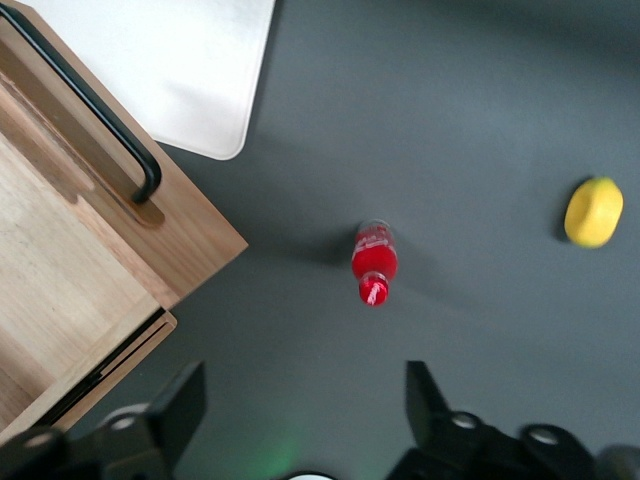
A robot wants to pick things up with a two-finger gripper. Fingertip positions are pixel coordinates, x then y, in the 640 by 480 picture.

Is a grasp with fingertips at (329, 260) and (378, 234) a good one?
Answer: No

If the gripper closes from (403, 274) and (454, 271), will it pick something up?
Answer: No

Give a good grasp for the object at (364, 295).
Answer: [[349, 274], [398, 276]]

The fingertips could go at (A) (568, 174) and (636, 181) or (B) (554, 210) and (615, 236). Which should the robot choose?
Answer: B

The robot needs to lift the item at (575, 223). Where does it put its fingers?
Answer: [[557, 202], [622, 223]]

